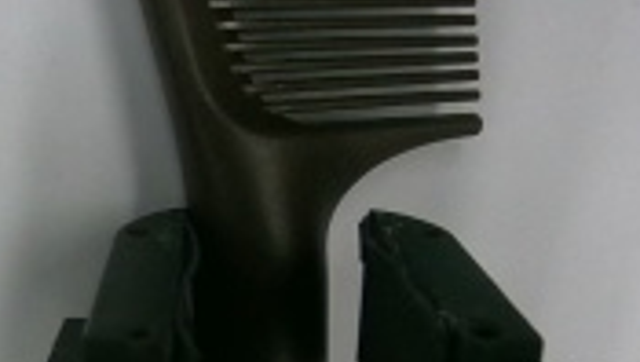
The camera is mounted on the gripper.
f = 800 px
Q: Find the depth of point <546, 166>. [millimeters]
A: Close to 136 millimeters.
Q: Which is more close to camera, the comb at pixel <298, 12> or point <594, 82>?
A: The comb at pixel <298, 12> is nearer the lens.
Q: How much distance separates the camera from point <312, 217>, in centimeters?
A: I'd say 9.1 centimeters.
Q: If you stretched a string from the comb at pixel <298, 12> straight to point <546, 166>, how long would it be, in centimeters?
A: That's roughly 6.2 centimeters.
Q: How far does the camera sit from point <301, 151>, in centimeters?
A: I'd say 9.0 centimeters.
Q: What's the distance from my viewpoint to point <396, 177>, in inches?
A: It's about 4.9 inches away.
